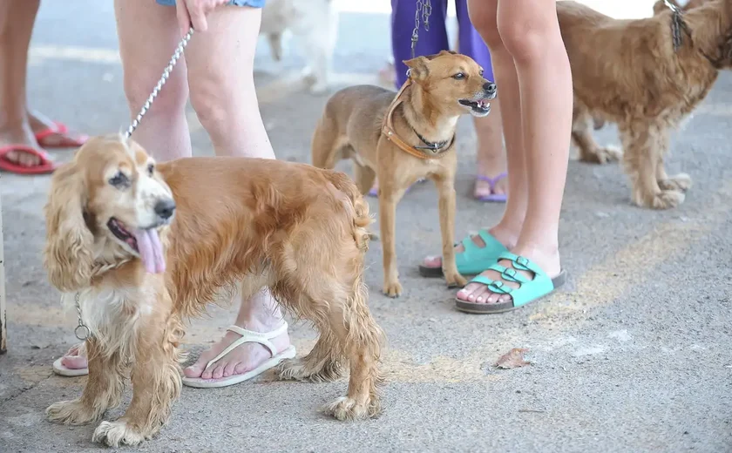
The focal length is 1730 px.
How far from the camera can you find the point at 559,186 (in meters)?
6.76

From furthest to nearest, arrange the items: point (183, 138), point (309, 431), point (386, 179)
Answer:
point (386, 179) → point (183, 138) → point (309, 431)

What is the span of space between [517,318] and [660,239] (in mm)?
1735

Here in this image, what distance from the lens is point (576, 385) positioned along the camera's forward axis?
5488 millimetres

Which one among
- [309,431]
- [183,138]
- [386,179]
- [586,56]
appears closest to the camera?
[309,431]

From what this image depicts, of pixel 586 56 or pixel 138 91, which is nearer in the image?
pixel 138 91

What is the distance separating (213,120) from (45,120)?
5.90 metres

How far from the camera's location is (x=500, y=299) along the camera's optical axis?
6676 millimetres

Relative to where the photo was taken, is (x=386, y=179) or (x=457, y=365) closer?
(x=457, y=365)

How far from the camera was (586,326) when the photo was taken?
21.0 ft

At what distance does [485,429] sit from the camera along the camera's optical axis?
4984mm

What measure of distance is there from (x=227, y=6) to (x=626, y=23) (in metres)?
4.31

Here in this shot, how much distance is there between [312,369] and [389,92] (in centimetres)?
302

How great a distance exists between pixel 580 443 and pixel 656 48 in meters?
4.50

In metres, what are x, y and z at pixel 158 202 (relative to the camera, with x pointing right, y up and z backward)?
(-0.51, 0.06, -4.26)

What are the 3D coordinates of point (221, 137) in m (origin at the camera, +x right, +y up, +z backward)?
(-0.47, 0.29, -5.65)

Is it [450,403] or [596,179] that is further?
[596,179]

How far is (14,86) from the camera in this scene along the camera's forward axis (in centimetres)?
1034

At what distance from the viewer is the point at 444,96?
7187 millimetres

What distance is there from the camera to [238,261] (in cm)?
506

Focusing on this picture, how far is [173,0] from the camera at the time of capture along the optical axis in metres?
5.51

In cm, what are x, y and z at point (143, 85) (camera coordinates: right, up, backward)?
(-75, 47, -579)

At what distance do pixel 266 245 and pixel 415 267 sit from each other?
2.93 metres
